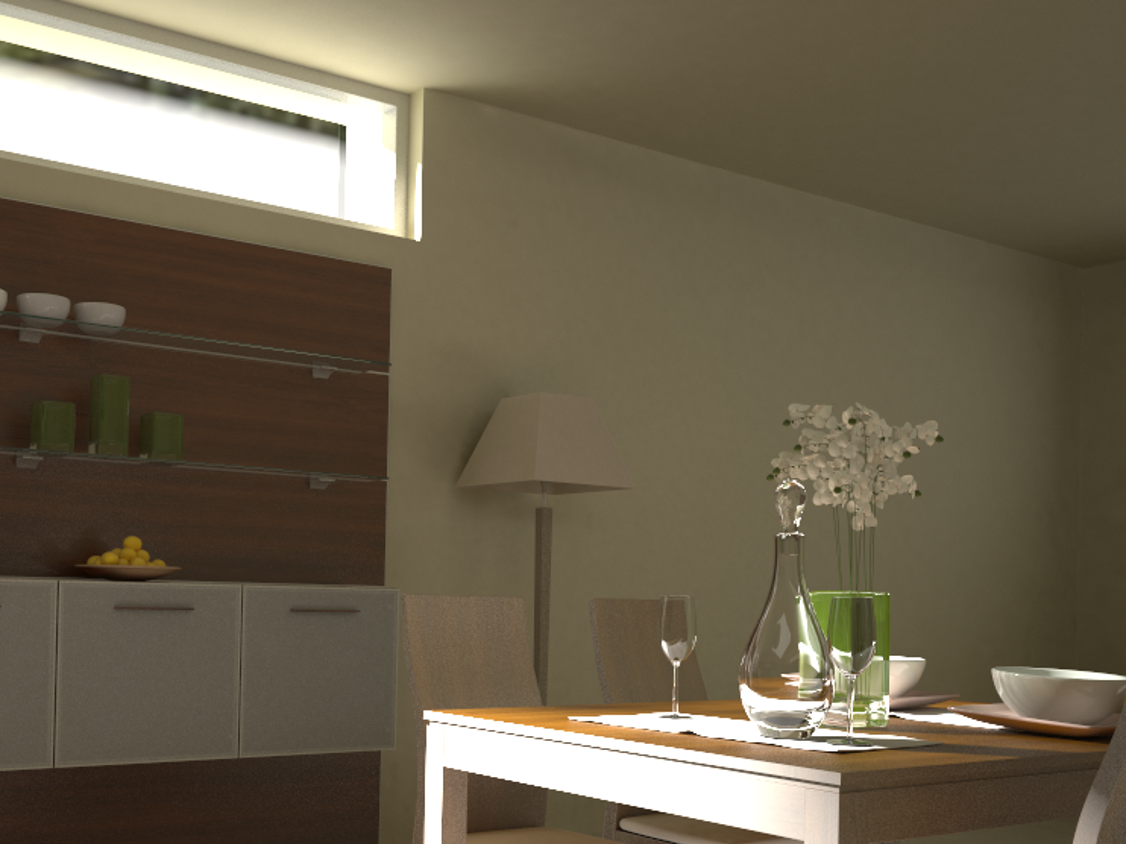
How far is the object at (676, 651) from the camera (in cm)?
256.0
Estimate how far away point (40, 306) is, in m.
4.19
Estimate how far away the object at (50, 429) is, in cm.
424.5
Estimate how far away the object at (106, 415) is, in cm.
433.7
